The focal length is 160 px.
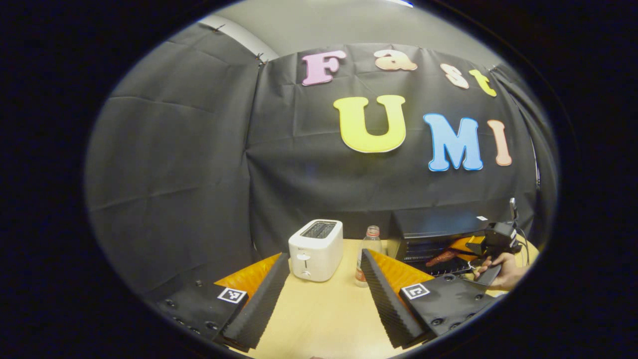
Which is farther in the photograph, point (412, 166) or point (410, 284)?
point (412, 166)

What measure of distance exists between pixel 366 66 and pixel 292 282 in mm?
1213

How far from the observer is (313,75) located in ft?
2.58

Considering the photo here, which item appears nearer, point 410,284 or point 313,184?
point 410,284

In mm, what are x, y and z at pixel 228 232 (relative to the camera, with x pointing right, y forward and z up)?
(-406, 596, -251)

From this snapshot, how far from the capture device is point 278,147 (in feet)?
2.54

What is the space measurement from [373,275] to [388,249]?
49.2 centimetres

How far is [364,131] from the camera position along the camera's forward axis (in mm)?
666

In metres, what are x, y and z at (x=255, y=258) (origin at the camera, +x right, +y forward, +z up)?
(-0.354, 0.749, -0.479)

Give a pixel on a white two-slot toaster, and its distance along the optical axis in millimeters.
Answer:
[316,249], 371 millimeters

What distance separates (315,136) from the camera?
28.71 inches

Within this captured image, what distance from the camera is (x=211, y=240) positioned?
0.51 meters

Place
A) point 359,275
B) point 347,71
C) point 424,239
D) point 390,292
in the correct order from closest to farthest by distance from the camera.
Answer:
point 390,292 → point 424,239 → point 359,275 → point 347,71

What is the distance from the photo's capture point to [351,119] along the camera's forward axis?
0.69m

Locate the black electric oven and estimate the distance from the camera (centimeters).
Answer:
(434, 234), 30.0 centimeters

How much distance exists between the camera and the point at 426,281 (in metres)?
0.06

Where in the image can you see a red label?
(360, 274)

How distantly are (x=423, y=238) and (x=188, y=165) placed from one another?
81.9 centimetres

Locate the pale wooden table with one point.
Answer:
(324,318)

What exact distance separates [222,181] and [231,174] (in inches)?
2.56

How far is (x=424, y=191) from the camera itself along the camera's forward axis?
23.83 inches
